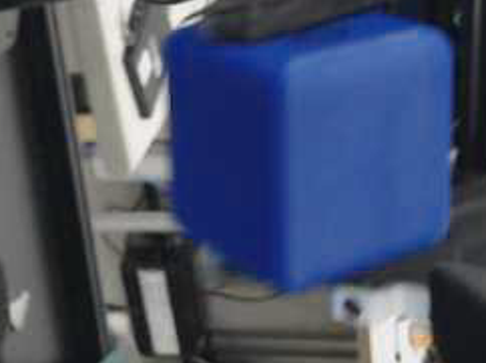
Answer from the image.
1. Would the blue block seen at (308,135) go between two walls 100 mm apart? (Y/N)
Y
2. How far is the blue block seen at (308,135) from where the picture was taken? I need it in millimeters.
Depth: 219 mm.
